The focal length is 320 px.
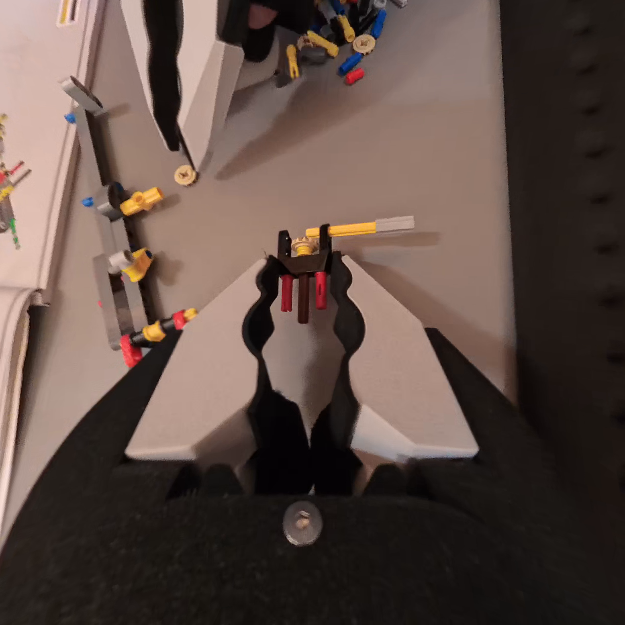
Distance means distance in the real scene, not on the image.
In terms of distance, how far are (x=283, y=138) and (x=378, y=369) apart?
0.156 meters

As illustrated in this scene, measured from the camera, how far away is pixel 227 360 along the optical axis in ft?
0.278

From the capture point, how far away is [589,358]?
0.124 meters

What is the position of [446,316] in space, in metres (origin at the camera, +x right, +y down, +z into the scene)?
(0.063, 0.001, 0.153)

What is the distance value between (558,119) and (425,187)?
0.199ft

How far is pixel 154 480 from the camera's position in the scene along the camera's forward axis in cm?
6.0

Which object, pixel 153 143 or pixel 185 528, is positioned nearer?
pixel 185 528

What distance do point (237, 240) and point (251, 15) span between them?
0.099 metres

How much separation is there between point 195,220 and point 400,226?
0.114 meters

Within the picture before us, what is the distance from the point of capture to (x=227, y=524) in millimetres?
51

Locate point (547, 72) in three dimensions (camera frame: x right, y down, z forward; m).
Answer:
(0.110, -0.113, 0.148)

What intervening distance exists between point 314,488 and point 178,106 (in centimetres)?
20.5

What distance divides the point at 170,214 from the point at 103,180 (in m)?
0.046

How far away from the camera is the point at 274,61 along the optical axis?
0.163 meters

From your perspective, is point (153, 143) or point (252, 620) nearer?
point (252, 620)

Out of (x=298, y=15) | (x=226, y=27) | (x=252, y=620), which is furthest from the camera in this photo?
(x=298, y=15)

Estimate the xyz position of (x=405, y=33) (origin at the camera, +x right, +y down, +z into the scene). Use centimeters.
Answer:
(5.4, -16.5, 18.3)

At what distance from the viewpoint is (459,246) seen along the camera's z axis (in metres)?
0.157

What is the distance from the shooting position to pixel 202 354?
8.6cm

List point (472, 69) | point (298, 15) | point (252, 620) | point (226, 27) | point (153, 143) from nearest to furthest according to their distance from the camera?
point (252, 620) < point (226, 27) < point (298, 15) < point (472, 69) < point (153, 143)

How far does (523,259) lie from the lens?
145 mm

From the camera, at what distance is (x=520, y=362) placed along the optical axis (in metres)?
0.141
